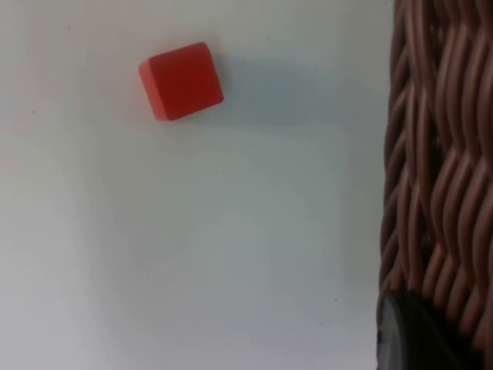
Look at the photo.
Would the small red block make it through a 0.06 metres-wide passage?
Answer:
yes
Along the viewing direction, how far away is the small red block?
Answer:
That's 0.218 metres.
